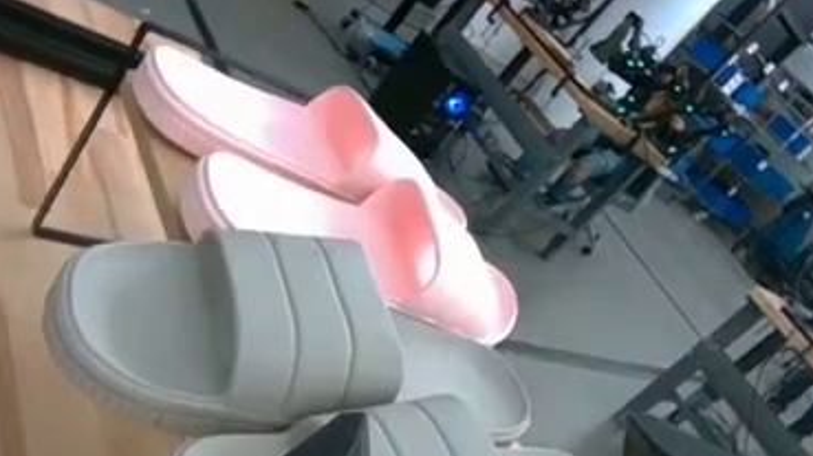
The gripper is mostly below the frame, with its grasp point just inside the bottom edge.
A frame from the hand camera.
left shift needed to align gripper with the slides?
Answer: Yep
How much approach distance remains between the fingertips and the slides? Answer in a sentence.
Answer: In the pointing direction, the distance still to close between the jaws and the slides is 15.9 cm.
